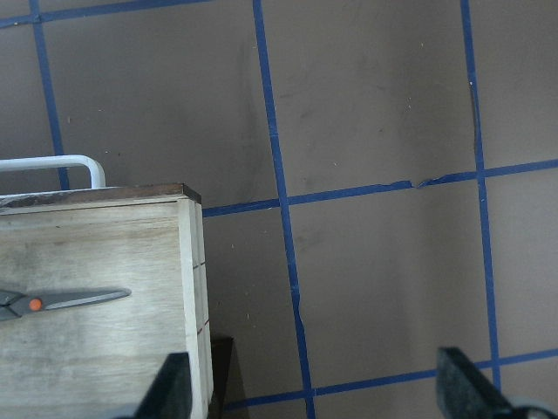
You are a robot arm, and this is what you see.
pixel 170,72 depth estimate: 453 mm.
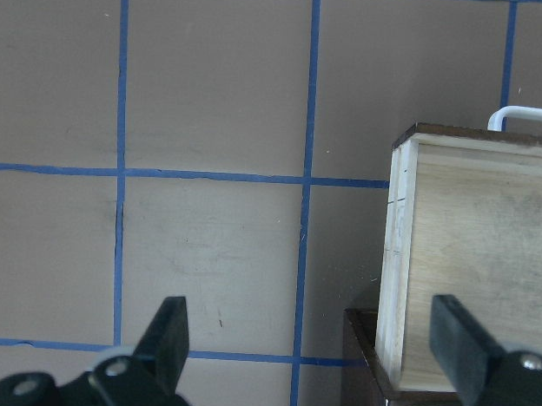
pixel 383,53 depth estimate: 502 mm.
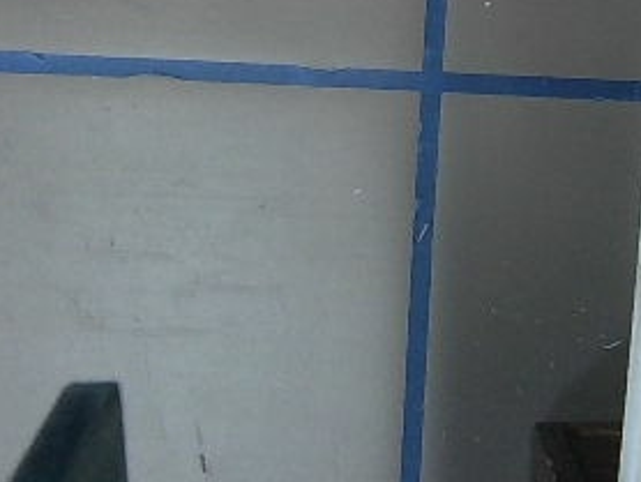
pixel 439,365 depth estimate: 532 mm.
